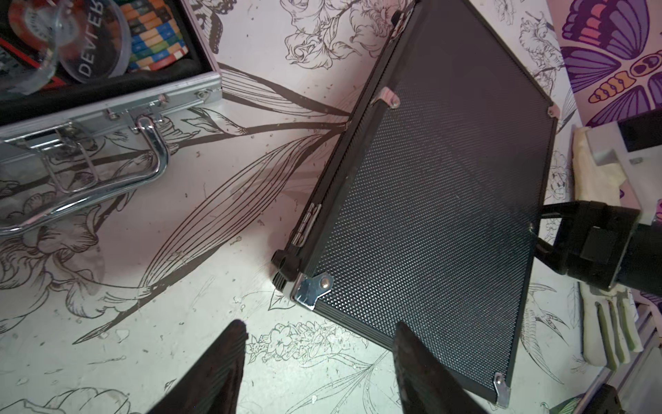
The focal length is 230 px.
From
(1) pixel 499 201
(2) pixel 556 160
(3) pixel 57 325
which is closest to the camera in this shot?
(3) pixel 57 325

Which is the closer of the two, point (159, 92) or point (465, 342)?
point (159, 92)

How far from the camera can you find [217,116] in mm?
184

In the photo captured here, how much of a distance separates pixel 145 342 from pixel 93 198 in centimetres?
9.3

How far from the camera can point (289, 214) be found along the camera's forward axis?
196mm

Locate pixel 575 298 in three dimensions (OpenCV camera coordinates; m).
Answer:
(0.376, 0.132, 0.340)

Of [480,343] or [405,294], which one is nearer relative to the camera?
[405,294]

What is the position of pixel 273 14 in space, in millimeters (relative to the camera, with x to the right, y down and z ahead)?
(-42, -159, 210)

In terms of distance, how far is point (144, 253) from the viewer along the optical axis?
0.157 meters

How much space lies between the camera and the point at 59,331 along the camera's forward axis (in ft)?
0.453

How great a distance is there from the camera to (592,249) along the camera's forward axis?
0.202 m

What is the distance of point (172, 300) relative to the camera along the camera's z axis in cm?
16.0

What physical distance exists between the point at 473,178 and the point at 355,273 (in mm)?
136

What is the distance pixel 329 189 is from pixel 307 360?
5.26 inches

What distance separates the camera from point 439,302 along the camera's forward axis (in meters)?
0.171

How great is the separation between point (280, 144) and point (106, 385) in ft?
0.624

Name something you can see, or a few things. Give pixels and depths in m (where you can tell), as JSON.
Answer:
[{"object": "small silver case", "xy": [107, 104], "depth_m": 0.131}, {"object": "pale glove", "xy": [604, 323]}]

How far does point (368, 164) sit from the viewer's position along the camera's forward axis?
0.528 feet
